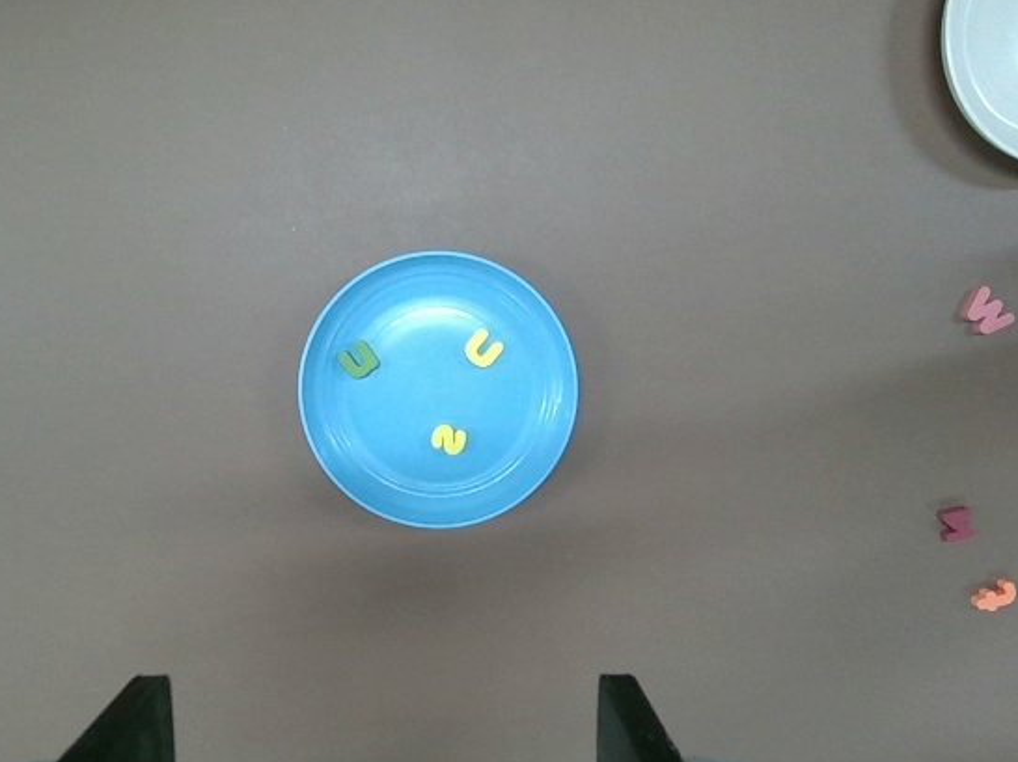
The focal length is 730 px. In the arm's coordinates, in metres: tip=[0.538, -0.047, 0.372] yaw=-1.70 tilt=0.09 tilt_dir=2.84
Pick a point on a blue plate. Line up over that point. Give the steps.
Blue plate: at (437, 373)
Where the gripper would land: (426, 412)
Gap right in the picture ≈ 0.007 m
Gap up in the picture ≈ 0.028 m
Picture right, in the arm's axes = (cos(yaw), sin(yaw)) = (cos(-1.70), sin(-1.70)) = (-0.129, -0.992)
Picture up, in the arm's axes = (-sin(yaw), cos(yaw)) = (0.992, -0.129)
Move = gap right × picture right + gap up × picture up = 0.007 × (-0.129, -0.992) + 0.028 × (0.992, -0.129) = (0.027, -0.011) m
New position = tip + move = (0.538, -0.047) + (0.027, -0.011) = (0.565, -0.058) m
Length of the move = √(0.027² + (-0.011)²) = 0.029 m
Lined up before moving (within 0.02 m)? 0.029 ≥ 0.02, so no
